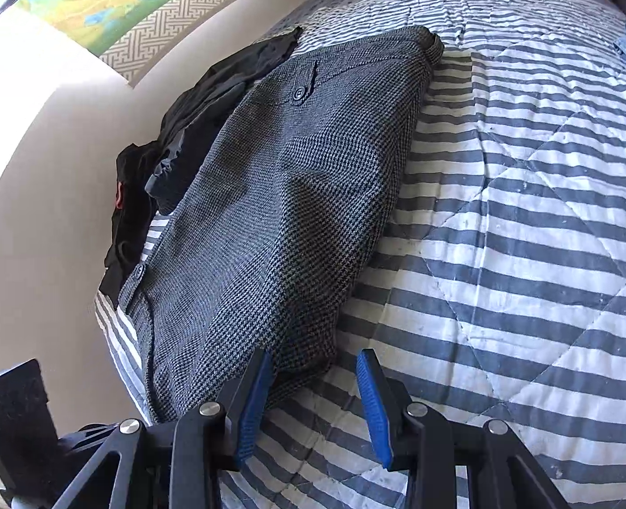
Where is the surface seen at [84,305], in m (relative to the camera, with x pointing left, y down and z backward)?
(0.615, 0.115, -0.538)

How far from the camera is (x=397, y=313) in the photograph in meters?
0.142

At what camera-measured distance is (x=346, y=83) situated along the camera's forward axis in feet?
0.624

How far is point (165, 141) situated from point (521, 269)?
701 millimetres

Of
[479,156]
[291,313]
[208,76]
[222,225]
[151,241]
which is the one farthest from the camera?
[208,76]

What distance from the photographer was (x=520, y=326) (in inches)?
4.03

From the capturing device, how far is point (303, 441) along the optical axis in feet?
0.444

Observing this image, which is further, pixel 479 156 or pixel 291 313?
pixel 479 156

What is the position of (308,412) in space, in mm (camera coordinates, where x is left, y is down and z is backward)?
(2, 93, -143)

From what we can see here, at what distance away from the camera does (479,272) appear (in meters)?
0.126

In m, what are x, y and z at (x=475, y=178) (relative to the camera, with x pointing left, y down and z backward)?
(-0.103, -0.051, -0.148)

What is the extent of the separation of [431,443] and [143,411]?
30.9cm

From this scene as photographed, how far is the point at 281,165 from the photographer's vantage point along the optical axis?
19.6 cm

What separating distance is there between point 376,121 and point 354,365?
0.151 meters

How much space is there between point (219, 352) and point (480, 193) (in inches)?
6.92

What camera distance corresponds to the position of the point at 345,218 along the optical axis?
15.3cm

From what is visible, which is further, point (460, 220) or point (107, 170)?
point (107, 170)

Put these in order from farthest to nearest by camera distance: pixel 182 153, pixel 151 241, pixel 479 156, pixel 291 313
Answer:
pixel 151 241 > pixel 182 153 > pixel 479 156 > pixel 291 313

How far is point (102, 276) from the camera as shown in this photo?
1.902 ft

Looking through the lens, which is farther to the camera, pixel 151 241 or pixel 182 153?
pixel 151 241

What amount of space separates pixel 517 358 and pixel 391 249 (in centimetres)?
9.6

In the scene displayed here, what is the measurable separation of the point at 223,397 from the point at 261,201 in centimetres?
16.1

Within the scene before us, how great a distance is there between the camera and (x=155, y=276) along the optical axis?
10.17 inches
